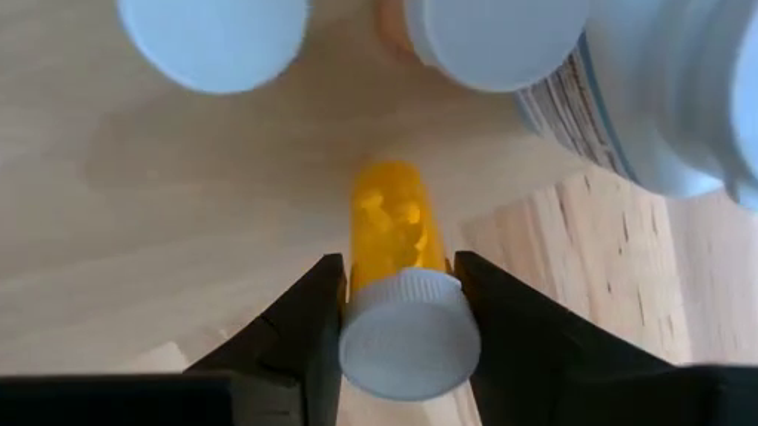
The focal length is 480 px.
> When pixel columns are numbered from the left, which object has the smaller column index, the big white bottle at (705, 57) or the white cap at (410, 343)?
The white cap
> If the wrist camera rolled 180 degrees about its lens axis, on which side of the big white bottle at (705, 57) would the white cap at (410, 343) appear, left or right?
Right
